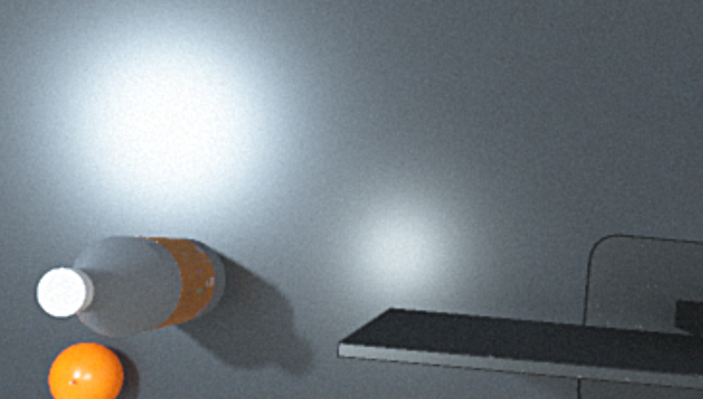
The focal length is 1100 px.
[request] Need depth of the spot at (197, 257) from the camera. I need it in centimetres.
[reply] 96.2
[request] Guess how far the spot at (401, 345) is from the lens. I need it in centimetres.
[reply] 60.0
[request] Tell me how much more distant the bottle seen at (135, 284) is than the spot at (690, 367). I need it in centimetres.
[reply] 20.9
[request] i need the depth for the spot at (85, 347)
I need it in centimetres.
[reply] 100.6
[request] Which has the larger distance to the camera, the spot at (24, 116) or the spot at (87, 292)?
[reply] spot at (24, 116)
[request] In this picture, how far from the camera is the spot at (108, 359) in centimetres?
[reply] 100.6
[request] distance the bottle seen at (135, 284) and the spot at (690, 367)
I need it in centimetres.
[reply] 40.6
